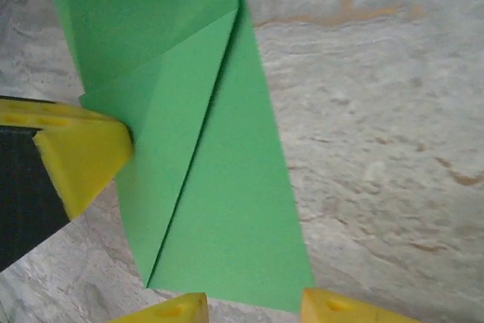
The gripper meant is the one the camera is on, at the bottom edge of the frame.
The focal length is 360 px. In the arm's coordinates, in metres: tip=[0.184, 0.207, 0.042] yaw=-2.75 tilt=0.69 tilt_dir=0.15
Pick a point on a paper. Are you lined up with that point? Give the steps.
Paper: pixel (155, 19)
Going straight down, the gripper lands at: (313, 260)
Gap right in the image ≈ -0.065 m
Gap up in the image ≈ 0.076 m
Image right, in the arm's axes = (cos(yaw), sin(yaw)) = (cos(-2.75), sin(-2.75)) = (-0.924, -0.382)
Image up, in the arm's axes = (-sin(yaw), cos(yaw)) = (0.382, -0.924)
Move = gap right · image right + gap up · image up = -0.065 · (-0.924, -0.382) + 0.076 · (0.382, -0.924) = (0.089, -0.045) m
Target = tip + move = (0.184, 0.207) + (0.089, -0.045) = (0.273, 0.162) m
Length of the move = √(0.089² + (-0.045)²) = 0.100 m
Lined up (within 0.02 m)? 0.100 ≥ 0.02, so no
